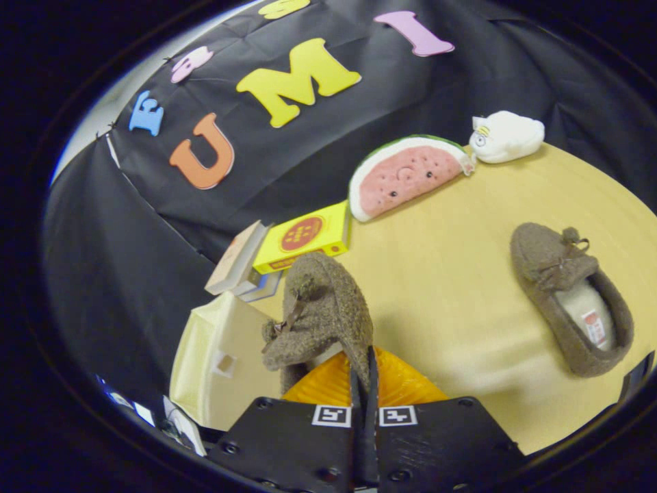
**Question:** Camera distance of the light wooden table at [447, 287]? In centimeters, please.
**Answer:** Approximately 27.0 cm.

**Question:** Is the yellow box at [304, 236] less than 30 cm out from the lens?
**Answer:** No.

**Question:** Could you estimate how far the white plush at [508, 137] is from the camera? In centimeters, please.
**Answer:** Approximately 29.3 cm.

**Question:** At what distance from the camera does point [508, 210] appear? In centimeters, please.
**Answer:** Approximately 28.5 cm.

